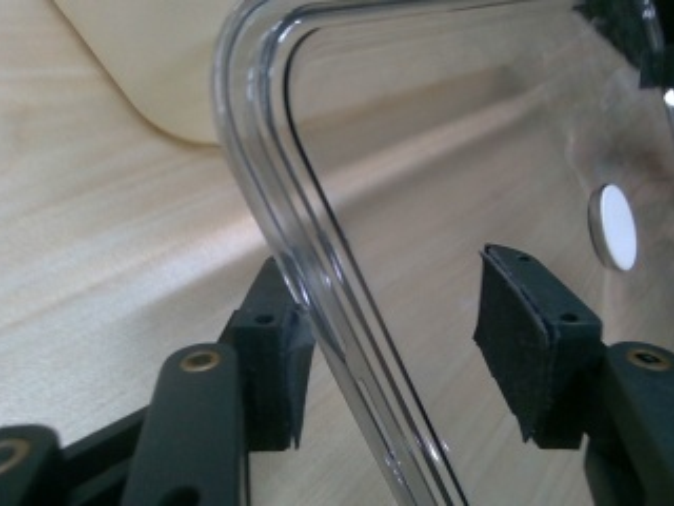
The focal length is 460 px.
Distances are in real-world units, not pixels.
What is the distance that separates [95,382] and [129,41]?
0.322ft

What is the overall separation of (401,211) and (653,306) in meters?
0.17

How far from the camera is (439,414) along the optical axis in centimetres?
15.2

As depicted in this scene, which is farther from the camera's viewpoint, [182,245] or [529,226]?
[529,226]

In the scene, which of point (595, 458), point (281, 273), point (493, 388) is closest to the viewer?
point (595, 458)

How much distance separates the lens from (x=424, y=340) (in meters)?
0.17

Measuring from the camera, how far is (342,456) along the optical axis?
0.429 feet

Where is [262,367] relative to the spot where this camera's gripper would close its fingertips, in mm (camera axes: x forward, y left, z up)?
(-39, 26, -11)

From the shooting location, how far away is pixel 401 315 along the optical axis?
16.6 cm

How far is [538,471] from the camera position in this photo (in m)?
0.16

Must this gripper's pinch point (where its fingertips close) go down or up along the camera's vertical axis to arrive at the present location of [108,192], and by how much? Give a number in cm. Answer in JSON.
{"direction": "up", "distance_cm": 2.6}

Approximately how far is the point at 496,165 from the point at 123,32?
0.19 m

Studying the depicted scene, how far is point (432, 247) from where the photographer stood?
0.19m

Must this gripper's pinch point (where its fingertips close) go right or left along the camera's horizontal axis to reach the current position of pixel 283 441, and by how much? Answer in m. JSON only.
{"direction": "left", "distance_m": 0.023}

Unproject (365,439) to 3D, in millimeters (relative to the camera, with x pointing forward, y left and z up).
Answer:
(130, -8, -53)

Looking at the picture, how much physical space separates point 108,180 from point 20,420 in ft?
0.23

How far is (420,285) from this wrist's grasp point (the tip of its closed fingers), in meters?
0.07

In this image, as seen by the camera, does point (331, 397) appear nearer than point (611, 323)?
Yes

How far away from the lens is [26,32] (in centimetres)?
15.6

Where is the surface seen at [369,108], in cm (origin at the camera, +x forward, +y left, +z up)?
(21.6, -1.6, 6.8)

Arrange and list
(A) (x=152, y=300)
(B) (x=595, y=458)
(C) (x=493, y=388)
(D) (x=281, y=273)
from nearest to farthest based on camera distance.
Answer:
(B) (x=595, y=458)
(D) (x=281, y=273)
(A) (x=152, y=300)
(C) (x=493, y=388)

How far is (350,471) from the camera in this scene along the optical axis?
13.0cm

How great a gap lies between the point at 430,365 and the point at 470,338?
25mm

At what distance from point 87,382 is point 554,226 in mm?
228

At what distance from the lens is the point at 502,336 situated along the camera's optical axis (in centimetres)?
8.8

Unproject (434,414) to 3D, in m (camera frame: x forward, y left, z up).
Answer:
(0.151, -0.033, -0.054)

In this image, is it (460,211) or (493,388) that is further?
(460,211)
